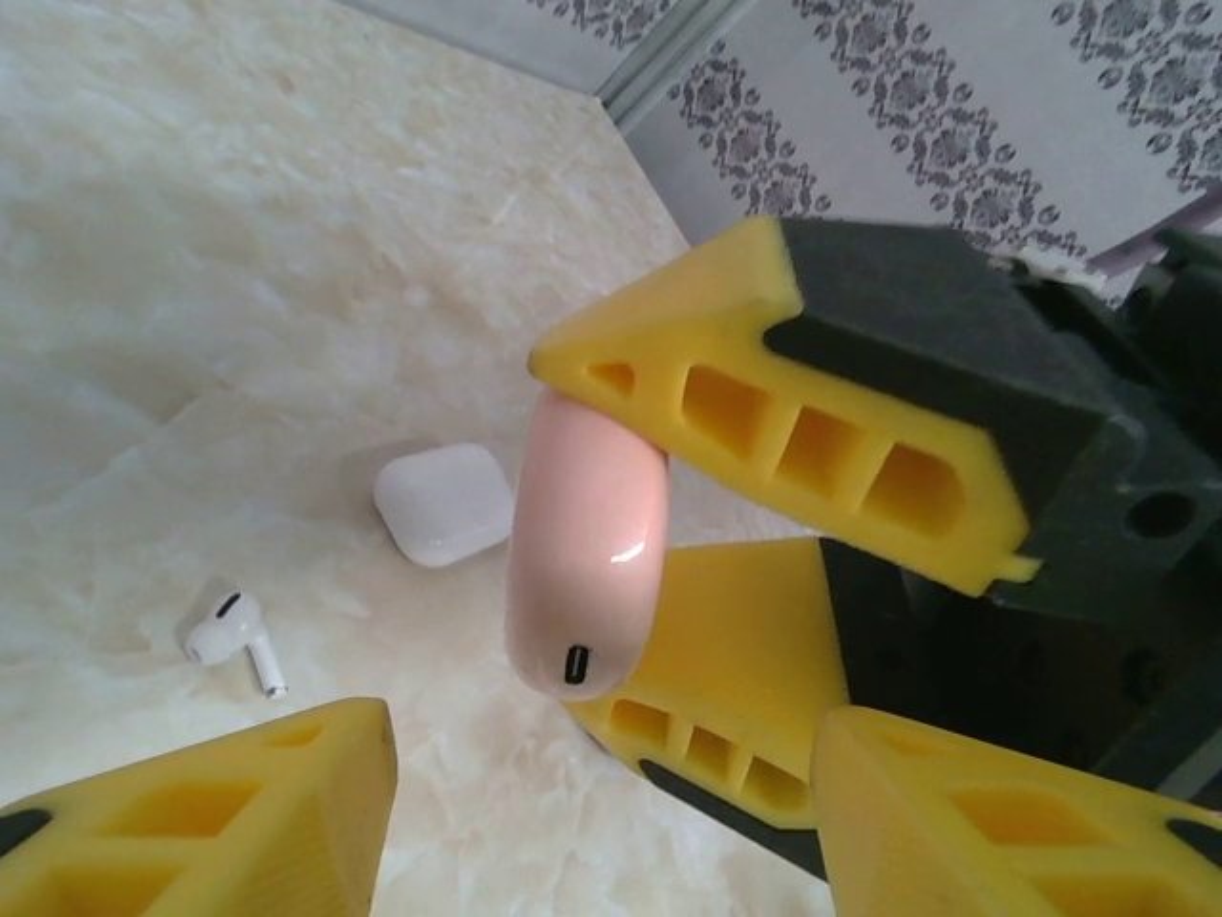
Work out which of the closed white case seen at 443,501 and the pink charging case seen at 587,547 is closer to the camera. The pink charging case
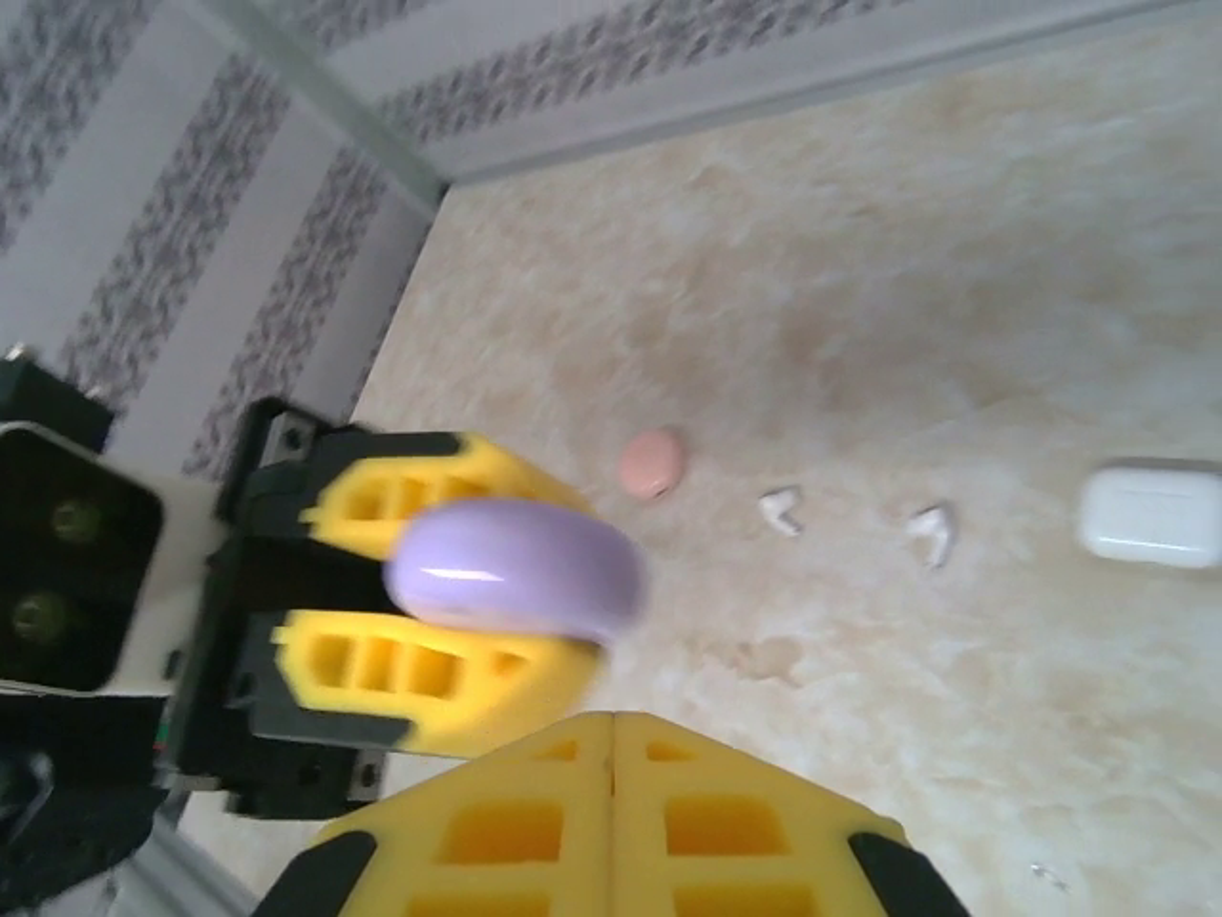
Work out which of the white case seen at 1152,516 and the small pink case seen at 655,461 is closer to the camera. The white case
